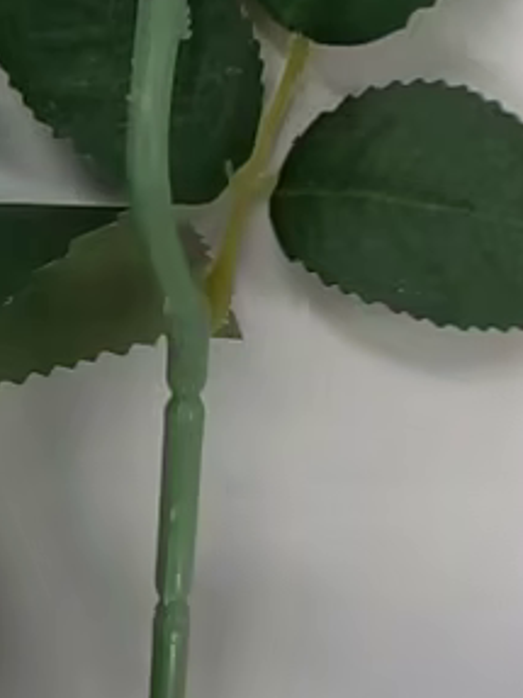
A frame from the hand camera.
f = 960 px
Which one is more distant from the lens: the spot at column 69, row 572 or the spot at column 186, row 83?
the spot at column 69, row 572
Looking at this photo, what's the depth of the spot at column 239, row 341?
14.3 centimetres
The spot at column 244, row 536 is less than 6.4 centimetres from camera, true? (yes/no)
no
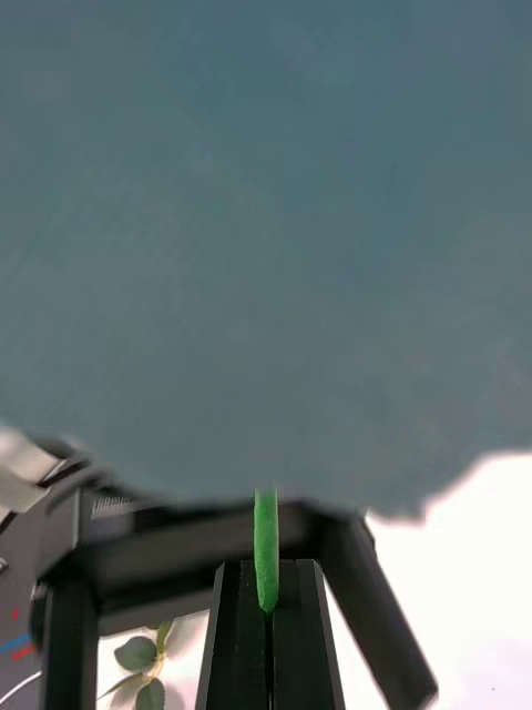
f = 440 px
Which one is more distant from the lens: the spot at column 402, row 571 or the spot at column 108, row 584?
the spot at column 402, row 571
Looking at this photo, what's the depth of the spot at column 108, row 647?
46.8 centimetres
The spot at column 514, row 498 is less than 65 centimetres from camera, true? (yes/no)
yes
